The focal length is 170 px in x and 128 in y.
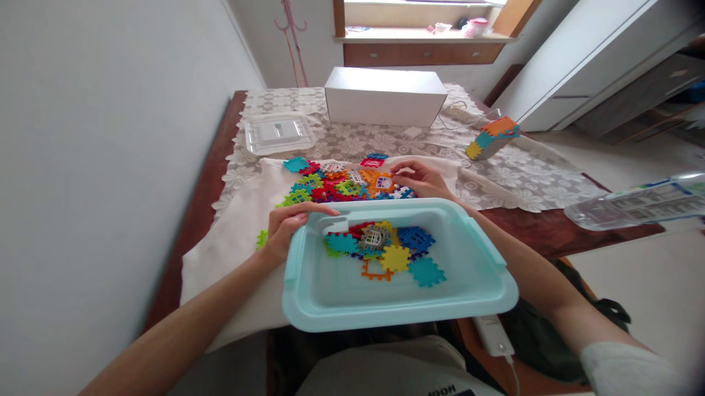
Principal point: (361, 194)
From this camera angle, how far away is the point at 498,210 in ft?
1.327

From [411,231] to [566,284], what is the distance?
0.799ft

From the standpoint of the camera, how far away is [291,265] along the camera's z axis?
19.4cm

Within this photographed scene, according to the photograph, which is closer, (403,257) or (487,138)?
(403,257)

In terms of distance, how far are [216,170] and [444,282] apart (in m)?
0.594

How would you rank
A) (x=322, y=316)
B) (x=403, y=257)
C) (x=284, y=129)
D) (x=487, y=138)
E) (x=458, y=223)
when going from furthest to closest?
(x=284, y=129) → (x=487, y=138) → (x=403, y=257) → (x=458, y=223) → (x=322, y=316)

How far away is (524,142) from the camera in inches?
21.31

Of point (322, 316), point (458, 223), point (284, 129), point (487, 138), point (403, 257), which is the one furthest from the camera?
point (284, 129)

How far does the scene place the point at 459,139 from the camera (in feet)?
1.845

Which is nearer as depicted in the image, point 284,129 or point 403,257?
point 403,257

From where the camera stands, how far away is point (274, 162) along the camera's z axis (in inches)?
16.27

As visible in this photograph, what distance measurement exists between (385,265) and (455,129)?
617mm

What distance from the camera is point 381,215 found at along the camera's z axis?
0.941 ft

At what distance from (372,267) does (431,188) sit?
204 millimetres

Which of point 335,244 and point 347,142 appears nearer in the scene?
point 335,244

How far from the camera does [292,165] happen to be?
0.416 metres

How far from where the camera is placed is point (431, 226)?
0.320 metres

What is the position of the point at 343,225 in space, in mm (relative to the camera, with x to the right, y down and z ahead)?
(-31, 72, 308)

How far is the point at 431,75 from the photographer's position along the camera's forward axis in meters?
0.559

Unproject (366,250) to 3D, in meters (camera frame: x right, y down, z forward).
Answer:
(0.008, 0.126, 0.298)

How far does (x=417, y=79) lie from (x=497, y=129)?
0.326 metres

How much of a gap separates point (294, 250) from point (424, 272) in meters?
0.224

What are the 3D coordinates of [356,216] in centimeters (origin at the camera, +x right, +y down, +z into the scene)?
(-0.8, 4.7, 28.3)
